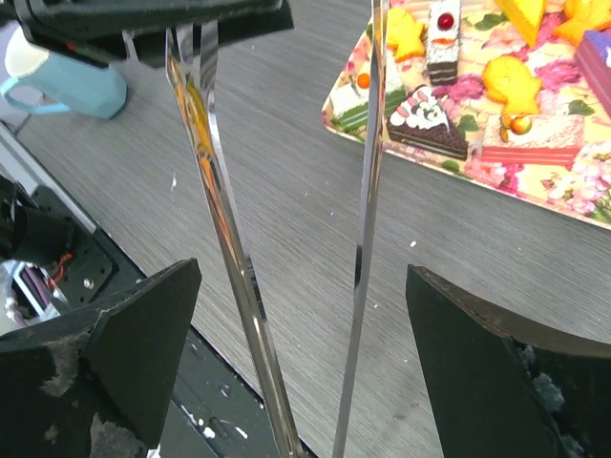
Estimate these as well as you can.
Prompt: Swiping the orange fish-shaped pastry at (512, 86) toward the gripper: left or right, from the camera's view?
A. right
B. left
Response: B

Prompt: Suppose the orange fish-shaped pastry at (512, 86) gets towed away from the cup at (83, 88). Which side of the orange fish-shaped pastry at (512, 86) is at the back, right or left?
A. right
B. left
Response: B

